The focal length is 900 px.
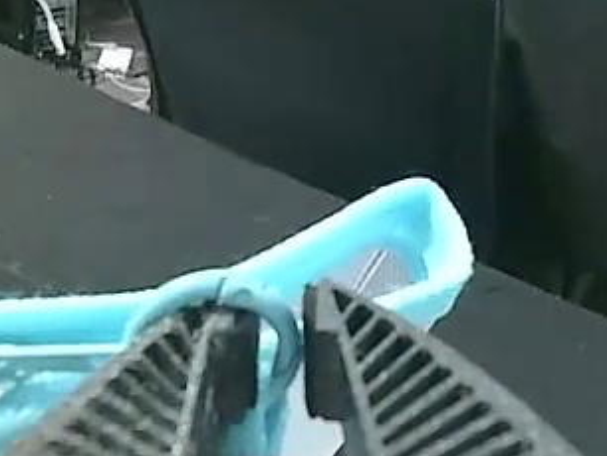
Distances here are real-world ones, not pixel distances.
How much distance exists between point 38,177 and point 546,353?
0.982ft

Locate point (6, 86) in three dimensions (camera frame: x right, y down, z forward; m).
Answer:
(-0.200, -0.096, 0.616)

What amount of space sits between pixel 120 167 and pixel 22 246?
3.59 inches

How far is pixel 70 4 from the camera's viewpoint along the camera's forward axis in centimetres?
236.3

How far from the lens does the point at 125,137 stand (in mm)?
576

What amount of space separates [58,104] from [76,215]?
13.2cm

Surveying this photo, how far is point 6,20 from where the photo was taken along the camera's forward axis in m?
2.296

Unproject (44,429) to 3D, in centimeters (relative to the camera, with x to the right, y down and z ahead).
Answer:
(-2.7, 2.1, 9.9)

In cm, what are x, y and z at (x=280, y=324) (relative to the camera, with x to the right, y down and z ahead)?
(-0.3, 1.3, 12.9)

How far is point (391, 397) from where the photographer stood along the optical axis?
0.342 feet

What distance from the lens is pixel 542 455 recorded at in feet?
0.306

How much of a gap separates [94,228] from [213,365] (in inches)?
15.33

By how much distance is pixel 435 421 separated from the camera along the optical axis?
0.329 feet

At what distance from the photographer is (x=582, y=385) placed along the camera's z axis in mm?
426

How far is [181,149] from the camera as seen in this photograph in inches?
22.50

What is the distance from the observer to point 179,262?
0.477m
